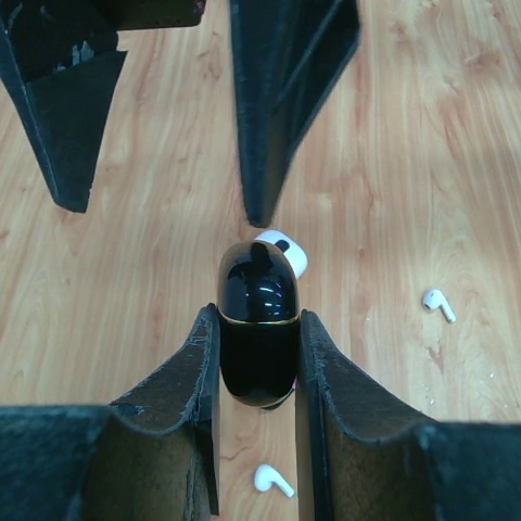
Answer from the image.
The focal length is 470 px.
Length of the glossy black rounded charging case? 0.046 m.
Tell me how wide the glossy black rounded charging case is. 0.021 m.
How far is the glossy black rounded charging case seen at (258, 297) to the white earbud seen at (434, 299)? 0.311 m.
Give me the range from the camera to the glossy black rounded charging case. 0.123 m.
